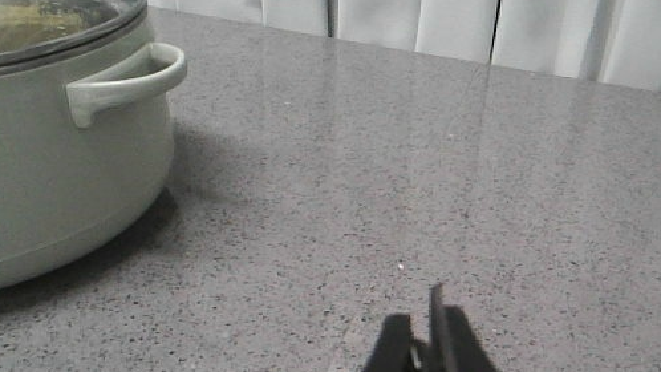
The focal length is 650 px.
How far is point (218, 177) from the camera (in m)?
0.497
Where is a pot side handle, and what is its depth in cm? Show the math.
Position in the image: (159, 64)
Edges: (70, 111), (183, 54)
Apparent size = sqrt((183 - 70)^2 + (111 - 54)^2) = 127 px
Actual size: about 6.9 cm
Depth = focal length * actual size / apparent size = 650 * 6.9 / 127 = 35.3 cm
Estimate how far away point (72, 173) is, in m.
0.350
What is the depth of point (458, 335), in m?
0.102
